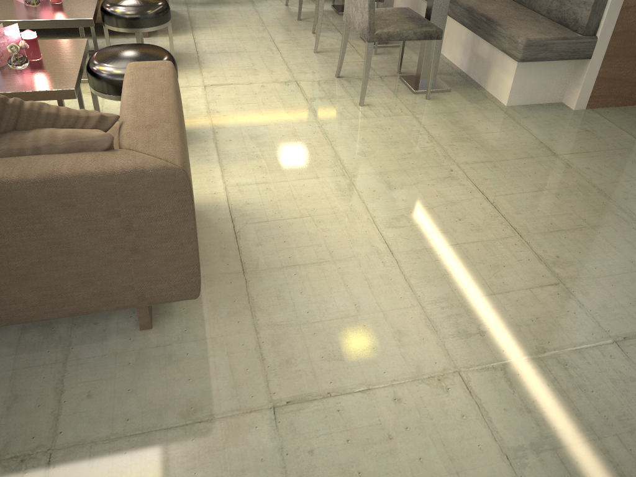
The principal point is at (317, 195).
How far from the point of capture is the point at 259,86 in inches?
137

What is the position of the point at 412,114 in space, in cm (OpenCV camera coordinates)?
(56, -48, 324)

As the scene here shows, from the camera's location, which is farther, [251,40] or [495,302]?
[251,40]

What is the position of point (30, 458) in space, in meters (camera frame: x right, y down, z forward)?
(-0.74, 0.68, 1.42)

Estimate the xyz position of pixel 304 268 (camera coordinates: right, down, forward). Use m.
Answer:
(-0.05, 0.28, 2.07)

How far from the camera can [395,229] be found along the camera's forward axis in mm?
2305

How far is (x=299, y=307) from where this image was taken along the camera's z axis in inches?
75.1

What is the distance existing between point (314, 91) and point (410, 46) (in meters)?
1.21

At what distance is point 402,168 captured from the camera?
272cm

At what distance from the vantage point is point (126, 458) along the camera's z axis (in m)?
1.43

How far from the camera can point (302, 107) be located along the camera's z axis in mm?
3250

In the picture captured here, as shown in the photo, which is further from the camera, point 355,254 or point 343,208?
point 343,208

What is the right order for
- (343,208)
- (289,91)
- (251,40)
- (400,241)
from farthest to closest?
1. (251,40)
2. (289,91)
3. (343,208)
4. (400,241)

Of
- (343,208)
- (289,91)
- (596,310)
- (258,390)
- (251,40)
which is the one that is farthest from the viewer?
(251,40)

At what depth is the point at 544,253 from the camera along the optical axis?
222 cm

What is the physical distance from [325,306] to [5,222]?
3.36 feet

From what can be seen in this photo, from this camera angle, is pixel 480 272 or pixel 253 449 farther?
pixel 480 272

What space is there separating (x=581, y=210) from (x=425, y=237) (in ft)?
2.59

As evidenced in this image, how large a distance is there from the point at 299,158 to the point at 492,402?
1.52 m

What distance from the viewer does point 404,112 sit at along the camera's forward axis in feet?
10.7

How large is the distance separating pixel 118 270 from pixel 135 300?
0.44ft

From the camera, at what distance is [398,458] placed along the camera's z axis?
1.47 m

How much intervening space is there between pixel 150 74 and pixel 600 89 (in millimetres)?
2740
